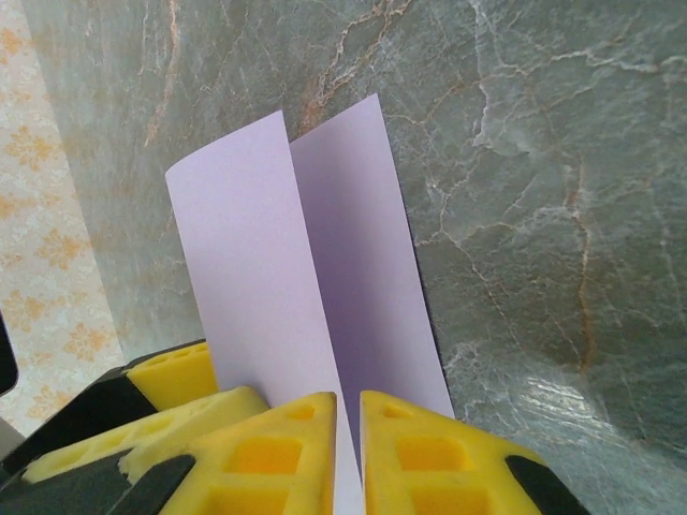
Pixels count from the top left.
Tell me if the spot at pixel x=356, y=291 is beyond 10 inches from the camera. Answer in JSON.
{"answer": false}

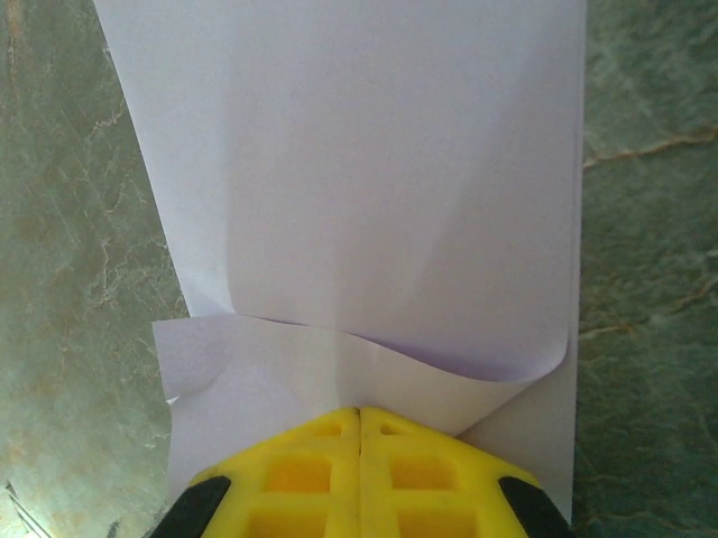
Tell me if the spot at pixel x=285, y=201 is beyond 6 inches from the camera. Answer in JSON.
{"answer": false}

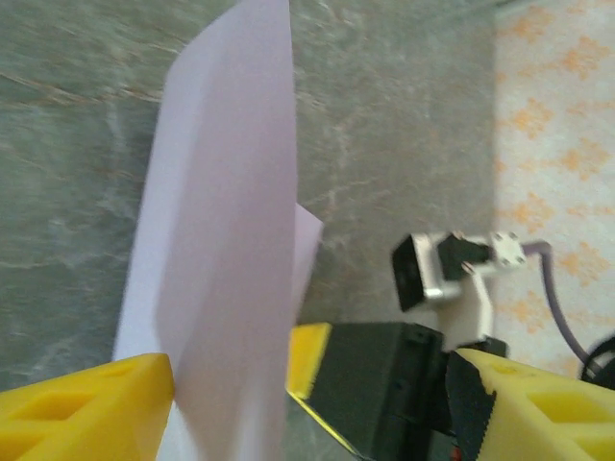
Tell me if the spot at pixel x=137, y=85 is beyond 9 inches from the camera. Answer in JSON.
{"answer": false}

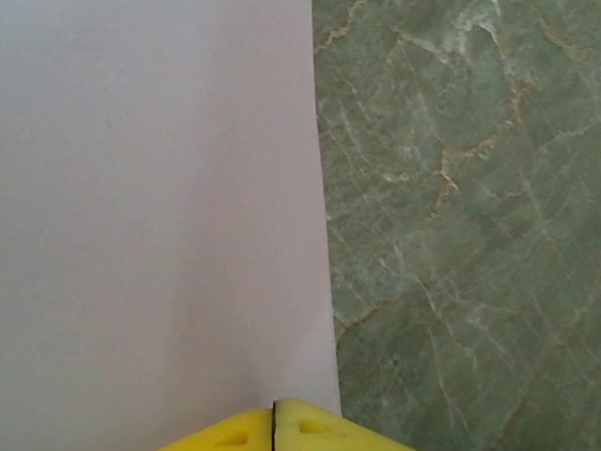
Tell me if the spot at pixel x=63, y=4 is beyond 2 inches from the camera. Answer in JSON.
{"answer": true}

